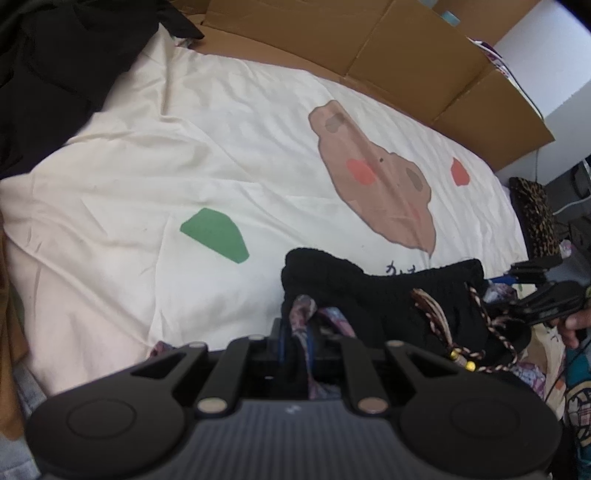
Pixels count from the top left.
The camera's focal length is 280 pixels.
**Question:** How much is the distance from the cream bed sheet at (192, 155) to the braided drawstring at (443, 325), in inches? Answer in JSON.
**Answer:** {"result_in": 10.6}

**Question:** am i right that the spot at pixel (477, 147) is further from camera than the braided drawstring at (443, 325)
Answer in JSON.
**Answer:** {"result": true}

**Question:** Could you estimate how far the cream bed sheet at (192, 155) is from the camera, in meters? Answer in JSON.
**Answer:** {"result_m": 0.223}

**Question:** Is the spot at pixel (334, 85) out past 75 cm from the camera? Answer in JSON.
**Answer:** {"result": false}

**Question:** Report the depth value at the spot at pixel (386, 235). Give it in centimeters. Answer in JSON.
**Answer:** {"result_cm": 27.8}

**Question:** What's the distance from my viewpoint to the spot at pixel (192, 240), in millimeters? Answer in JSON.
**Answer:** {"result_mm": 203}

